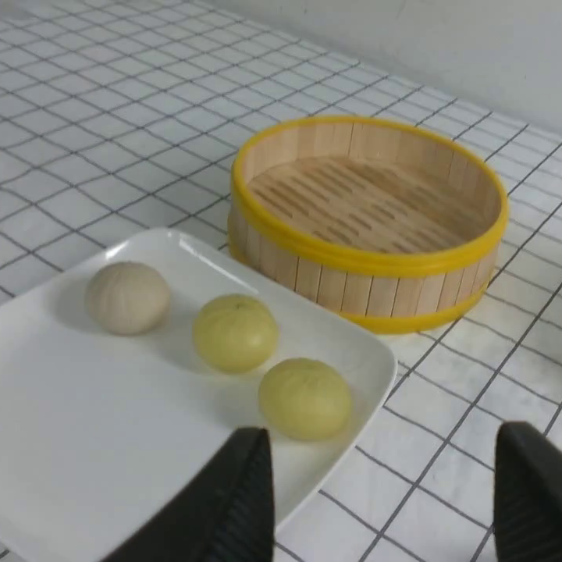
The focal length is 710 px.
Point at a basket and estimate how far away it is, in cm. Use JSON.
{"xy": [368, 217], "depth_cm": 57.8}
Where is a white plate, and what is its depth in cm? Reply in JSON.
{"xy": [59, 420], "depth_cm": 42.1}
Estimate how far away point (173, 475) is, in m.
0.398
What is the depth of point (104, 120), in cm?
75.0
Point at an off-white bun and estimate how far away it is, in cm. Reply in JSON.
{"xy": [129, 293], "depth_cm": 46.4}
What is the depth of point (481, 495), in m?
0.419
